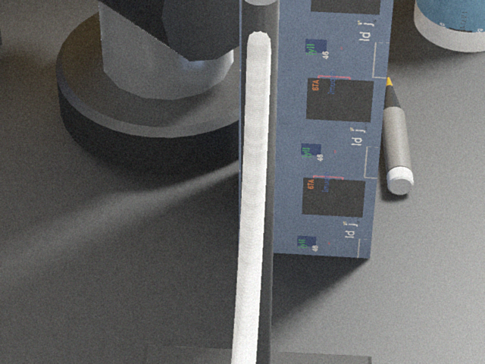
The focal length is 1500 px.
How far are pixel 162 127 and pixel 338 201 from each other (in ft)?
0.366

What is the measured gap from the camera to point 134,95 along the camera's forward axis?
2.714ft

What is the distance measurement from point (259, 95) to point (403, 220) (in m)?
0.271

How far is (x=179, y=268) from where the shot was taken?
0.781 meters

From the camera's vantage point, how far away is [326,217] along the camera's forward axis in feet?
2.516

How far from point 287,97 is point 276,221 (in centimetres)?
8.4

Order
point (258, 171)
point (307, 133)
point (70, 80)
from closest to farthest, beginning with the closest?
1. point (258, 171)
2. point (307, 133)
3. point (70, 80)

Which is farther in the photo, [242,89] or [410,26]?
[410,26]

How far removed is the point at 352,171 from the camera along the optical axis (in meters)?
0.743

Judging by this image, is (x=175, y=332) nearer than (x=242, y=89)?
No

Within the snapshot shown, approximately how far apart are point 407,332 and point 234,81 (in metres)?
0.180

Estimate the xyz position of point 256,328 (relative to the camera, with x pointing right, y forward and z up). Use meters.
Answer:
(0.005, 0.550, -0.054)

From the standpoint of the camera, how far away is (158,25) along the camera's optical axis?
75.2 cm

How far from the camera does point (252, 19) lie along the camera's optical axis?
54.2 centimetres

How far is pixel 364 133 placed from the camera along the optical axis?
0.725 m

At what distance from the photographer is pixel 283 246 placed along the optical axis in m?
0.784

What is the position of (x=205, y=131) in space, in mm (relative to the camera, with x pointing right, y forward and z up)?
(-20, 811, 27)
